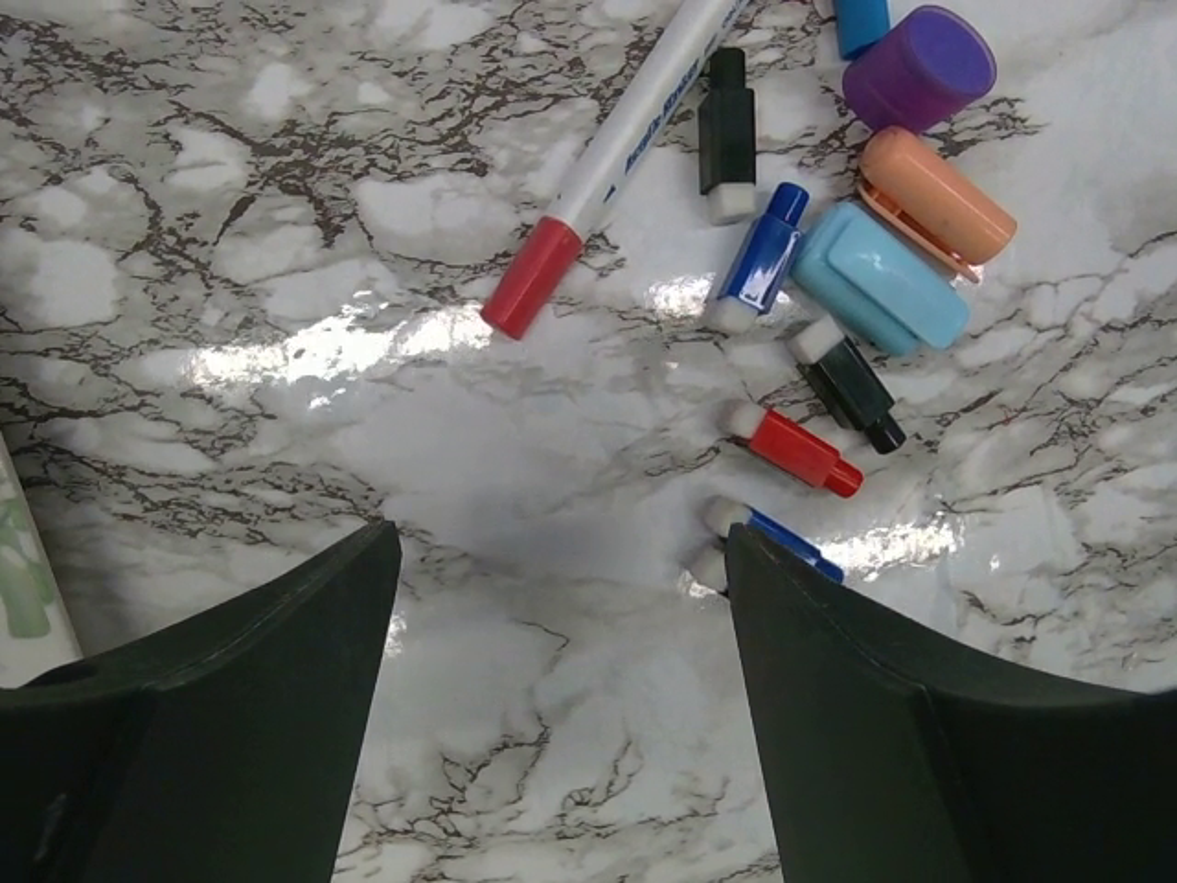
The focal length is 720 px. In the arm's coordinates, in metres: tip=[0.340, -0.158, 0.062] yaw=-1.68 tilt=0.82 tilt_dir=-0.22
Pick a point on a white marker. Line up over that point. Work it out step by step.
White marker: pixel (672, 81)
Spot straight below the gripper: (549, 509)
Offset right in the image: about 0.030 m
Offset up in the image: about 0.107 m
Image right, in the arm's axes = (cos(yaw), sin(yaw)) = (cos(-1.68), sin(-1.68)) = (-0.109, -0.994)
Image up, in the arm's axes = (-sin(yaw), cos(yaw)) = (0.994, -0.109)
Move = offset right * image right + offset up * image up = 0.030 * (-0.109, -0.994) + 0.107 * (0.994, -0.109) = (0.103, -0.041) m
Target = tip + move = (0.340, -0.158) + (0.103, -0.041) = (0.443, -0.199) m
Length of the move = sqrt(0.103^2 + (-0.041)^2) = 0.111 m
Lined up already (within 0.02 m)? 0.111 >= 0.02, so no
